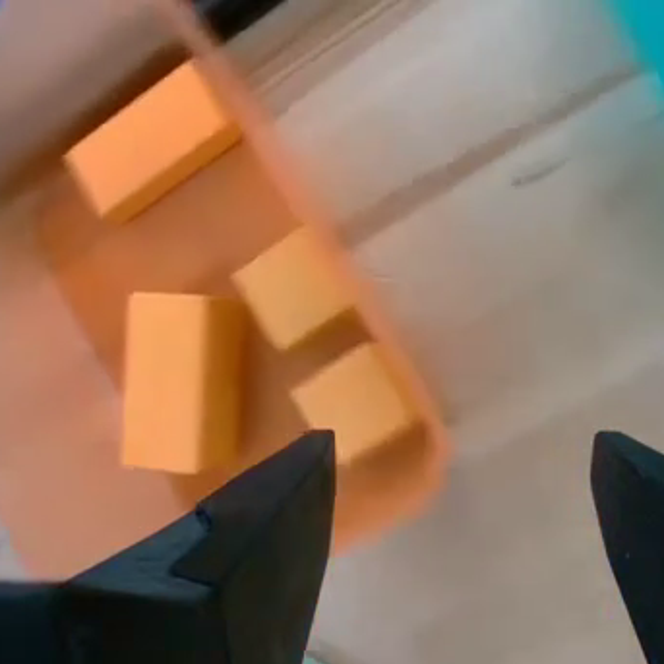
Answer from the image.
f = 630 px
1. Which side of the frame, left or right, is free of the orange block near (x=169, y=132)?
right
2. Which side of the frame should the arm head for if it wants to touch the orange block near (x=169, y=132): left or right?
left
